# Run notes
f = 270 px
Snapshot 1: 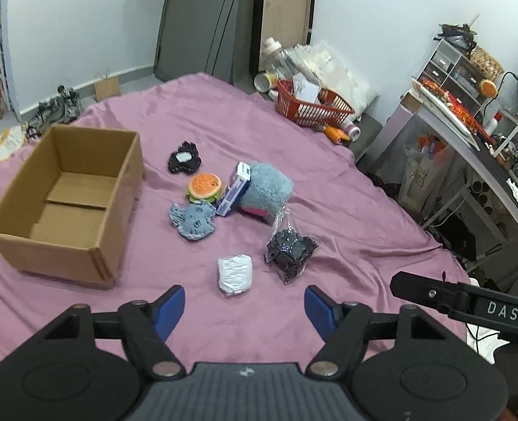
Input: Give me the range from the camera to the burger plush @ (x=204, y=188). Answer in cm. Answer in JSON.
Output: {"result_cm": 39.7}
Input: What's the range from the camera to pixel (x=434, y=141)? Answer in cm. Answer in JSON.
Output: {"result_cm": 75.0}
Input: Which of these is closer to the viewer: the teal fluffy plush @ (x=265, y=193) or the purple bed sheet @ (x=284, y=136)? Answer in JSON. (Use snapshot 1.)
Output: {"result": "teal fluffy plush"}
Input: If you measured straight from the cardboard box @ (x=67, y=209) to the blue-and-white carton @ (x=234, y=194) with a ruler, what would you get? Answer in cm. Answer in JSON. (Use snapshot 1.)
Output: {"result_cm": 25.4}
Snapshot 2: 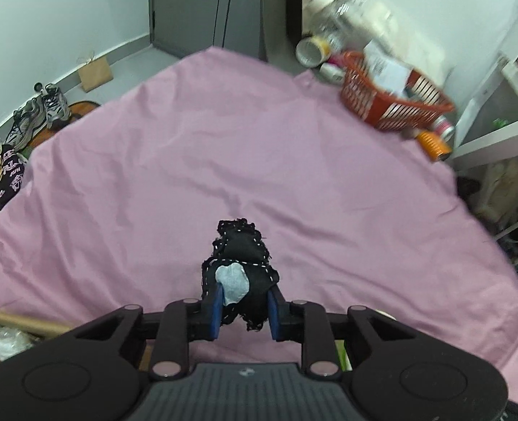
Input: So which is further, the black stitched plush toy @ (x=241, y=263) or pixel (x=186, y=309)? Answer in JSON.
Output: {"result": "black stitched plush toy @ (x=241, y=263)"}
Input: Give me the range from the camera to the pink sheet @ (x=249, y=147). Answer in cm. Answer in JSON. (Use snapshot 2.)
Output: {"result_cm": 30.0}
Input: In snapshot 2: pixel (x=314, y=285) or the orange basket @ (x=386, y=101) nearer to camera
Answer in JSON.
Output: {"result": "pixel (x=314, y=285)"}
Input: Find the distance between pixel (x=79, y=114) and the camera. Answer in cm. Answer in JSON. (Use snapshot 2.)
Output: {"result_cm": 86.7}
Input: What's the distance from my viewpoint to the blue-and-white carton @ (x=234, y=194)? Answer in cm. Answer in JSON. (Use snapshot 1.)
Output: {"result_cm": 37.9}
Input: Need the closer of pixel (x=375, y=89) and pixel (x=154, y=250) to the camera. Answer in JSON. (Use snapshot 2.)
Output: {"result": "pixel (x=154, y=250)"}
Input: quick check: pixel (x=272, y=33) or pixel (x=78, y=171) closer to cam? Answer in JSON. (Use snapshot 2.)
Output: {"result": "pixel (x=78, y=171)"}
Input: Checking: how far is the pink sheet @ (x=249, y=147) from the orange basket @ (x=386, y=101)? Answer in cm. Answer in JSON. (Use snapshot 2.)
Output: {"result_cm": 22.0}
